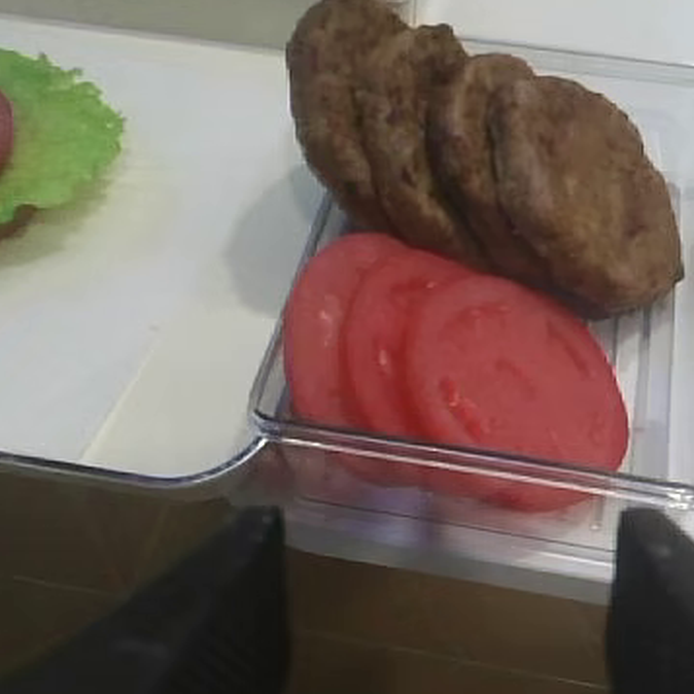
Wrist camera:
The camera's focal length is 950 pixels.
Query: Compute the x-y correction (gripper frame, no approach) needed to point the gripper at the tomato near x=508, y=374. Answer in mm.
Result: right: 18 mm; down: 37 mm
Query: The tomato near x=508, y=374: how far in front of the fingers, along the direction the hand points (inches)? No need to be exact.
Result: 7 in
